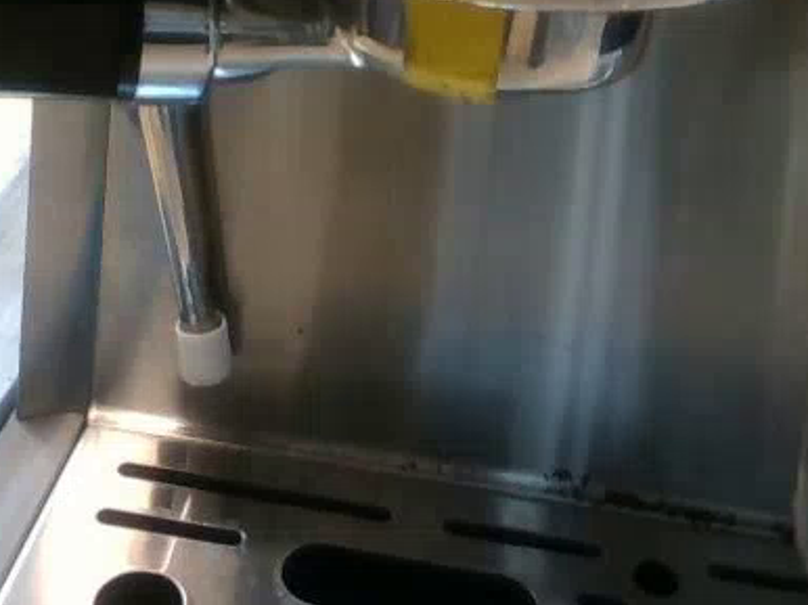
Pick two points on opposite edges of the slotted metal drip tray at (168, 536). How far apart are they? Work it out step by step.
Actual size ≈ 16.4 cm
Edges: (34, 532), (742, 532)
Size in pixels = 742 - 34 = 708 px
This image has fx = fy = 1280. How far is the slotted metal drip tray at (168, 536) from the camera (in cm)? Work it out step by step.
Depth = focal length × actual size / size in pixels = 1280 × 16.4 / 708 = 29.6 cm
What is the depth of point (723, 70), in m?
0.267
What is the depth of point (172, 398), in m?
0.322
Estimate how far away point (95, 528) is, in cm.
28.9
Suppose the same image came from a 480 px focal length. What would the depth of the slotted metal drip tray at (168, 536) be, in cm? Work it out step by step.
Depth = focal length × actual size / size in pixels = 480 × 16.4 / 708 = 11.1 cm
